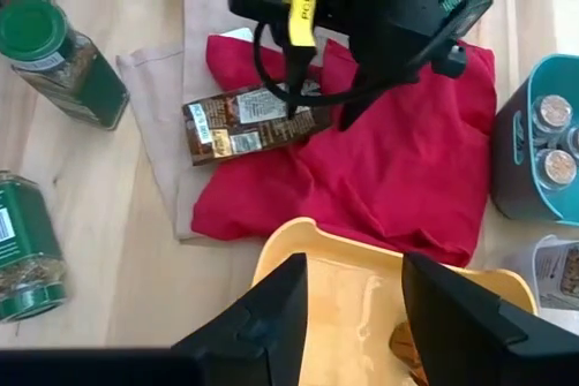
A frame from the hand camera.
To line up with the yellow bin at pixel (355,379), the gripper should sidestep right.
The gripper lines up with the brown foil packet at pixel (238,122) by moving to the left.
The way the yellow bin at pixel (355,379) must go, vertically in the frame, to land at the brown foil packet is up.
